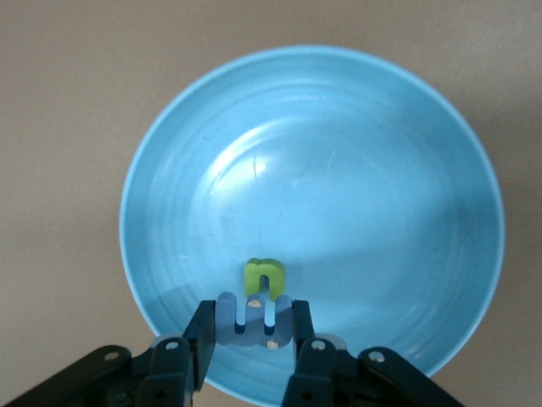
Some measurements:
So is the spot at pixel x=355, y=288 further from the camera than 30 centimetres, would you say? (yes/no) -> No.
For this image, determine the depth of the blue E-like letter seen at x=254, y=326. Measure in cm. Roughly is fine. Don't use digits. -> Fifteen centimetres.
What distance is the blue plate seen at x=339, y=170 from the camera at? Measure in cm. Roughly is fine. Don't use digits. -> Eighteen centimetres.
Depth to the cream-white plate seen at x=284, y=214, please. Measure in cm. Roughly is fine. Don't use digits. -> Not found.
